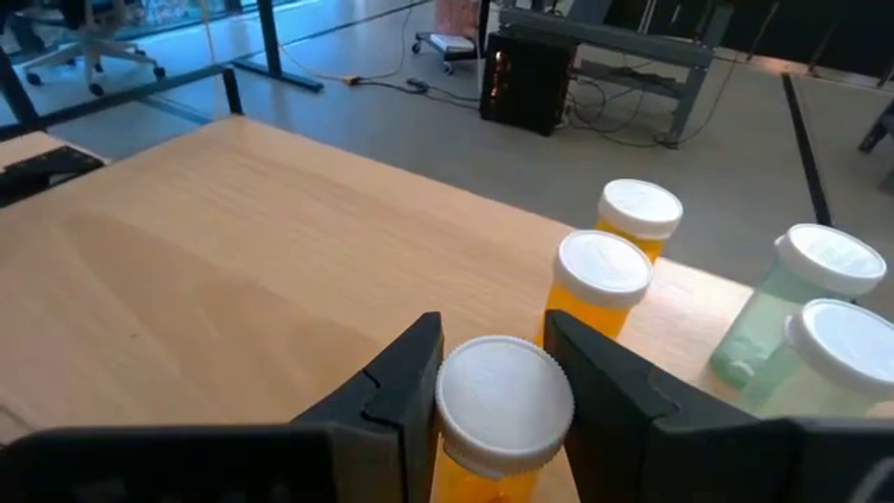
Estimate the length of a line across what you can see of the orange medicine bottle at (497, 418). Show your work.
Real size: about 2.4 cm
Endpoints: (438, 418), (571, 420)
Size in pixels = sqrt((571 - 438)^2 + (420 - 418)^2) = 133 px
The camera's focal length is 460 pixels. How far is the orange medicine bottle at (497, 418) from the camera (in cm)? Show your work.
Distance = focal length * real size / size in pixels = 460 * 2.4 / 133 = 8.3 cm
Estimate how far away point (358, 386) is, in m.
0.068
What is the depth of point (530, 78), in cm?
247.5
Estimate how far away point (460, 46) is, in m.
3.215
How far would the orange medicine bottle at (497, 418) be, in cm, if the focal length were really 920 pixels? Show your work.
Distance = focal length * real size / size in pixels = 920 * 2.4 / 133 = 16.6 cm
